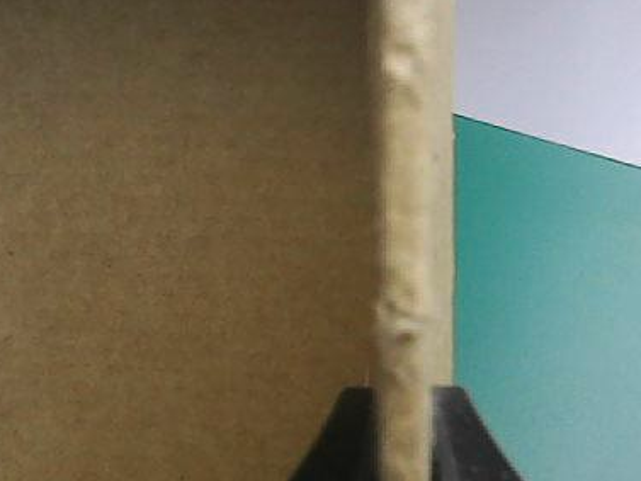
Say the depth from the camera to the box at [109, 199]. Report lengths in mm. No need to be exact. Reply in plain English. I'd say 186 mm.
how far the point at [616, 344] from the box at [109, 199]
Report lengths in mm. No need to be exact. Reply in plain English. Somewhere around 453 mm.
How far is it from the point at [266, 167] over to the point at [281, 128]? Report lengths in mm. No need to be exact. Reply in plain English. My estimate is 9 mm.
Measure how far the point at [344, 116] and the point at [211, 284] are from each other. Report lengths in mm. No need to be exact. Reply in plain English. roughly 47 mm
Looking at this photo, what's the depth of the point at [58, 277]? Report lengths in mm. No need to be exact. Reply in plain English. It's roughly 192 mm from the lens.
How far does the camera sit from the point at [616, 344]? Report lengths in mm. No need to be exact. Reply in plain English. I'd estimate 558 mm.
